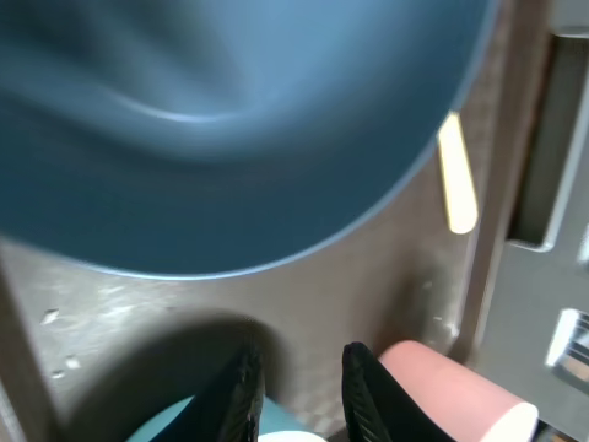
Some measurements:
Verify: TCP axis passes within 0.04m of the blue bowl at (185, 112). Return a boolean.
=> false
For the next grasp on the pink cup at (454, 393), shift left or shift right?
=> right
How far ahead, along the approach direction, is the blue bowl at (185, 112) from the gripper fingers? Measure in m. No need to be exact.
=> 0.08m
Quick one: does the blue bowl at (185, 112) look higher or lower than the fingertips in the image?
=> higher
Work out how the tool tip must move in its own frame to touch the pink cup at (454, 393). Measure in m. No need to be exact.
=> right by 0.09m; down by 0.12m; forward by 0.09m
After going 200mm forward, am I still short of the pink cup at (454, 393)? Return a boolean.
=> false
